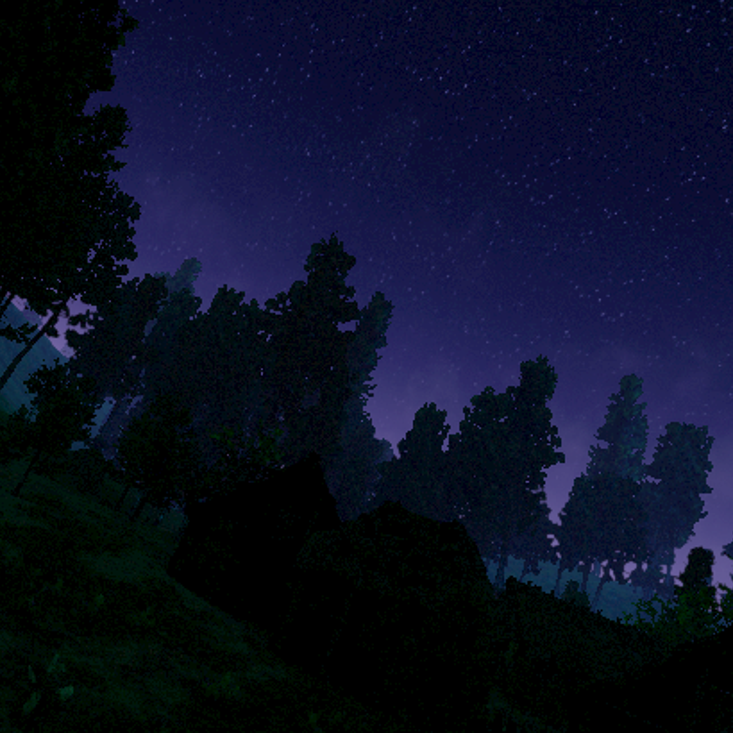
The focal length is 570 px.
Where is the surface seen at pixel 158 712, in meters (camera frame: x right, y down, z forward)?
(-3.17, 5.22, 8.14)

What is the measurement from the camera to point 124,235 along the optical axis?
6996cm

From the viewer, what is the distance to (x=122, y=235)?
69.9m

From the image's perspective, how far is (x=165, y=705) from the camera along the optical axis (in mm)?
8565

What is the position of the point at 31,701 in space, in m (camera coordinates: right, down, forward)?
(-3.74, 3.73, 5.85)

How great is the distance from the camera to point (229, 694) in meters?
10.0

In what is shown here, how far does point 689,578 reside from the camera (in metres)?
76.8

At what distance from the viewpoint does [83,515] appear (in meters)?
31.4

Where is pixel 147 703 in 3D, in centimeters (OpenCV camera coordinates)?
(-339, 518, 828)

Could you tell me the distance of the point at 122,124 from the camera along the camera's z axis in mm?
59277

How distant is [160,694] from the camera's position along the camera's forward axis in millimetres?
8916

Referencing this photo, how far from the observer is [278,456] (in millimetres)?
56407
